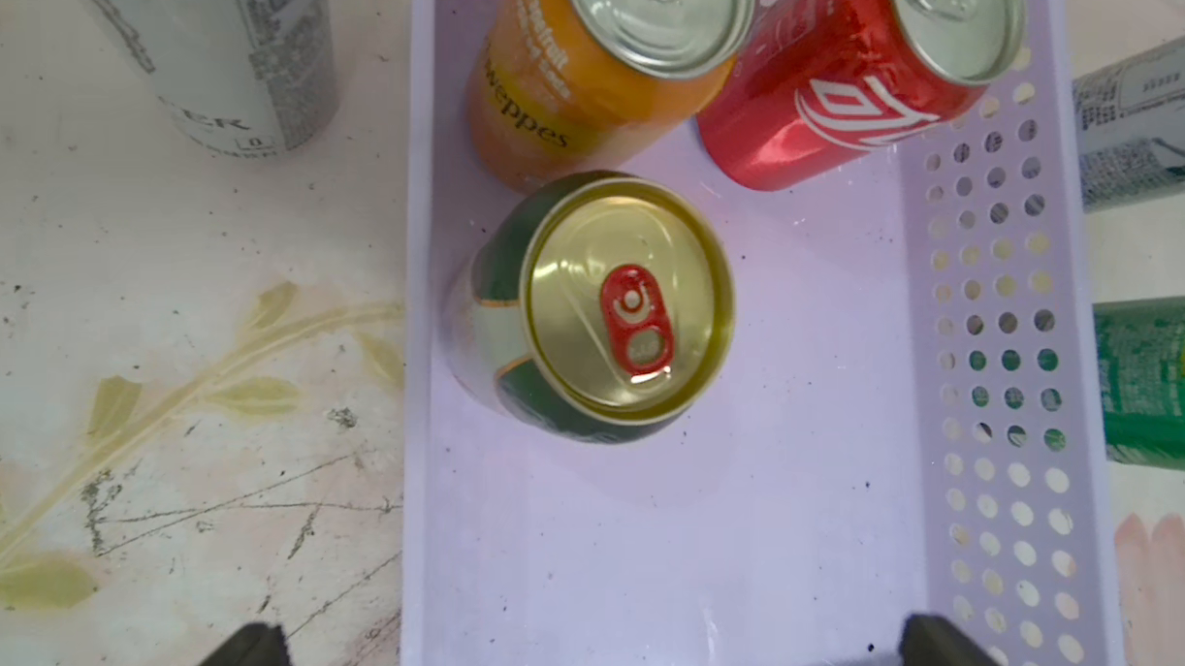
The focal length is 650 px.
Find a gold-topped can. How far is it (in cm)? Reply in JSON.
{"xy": [589, 313], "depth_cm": 15.1}
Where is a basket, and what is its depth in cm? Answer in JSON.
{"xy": [880, 479], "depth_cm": 30.9}
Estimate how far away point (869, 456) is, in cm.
30.9
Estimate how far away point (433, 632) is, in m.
0.24
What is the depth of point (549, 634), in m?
0.25
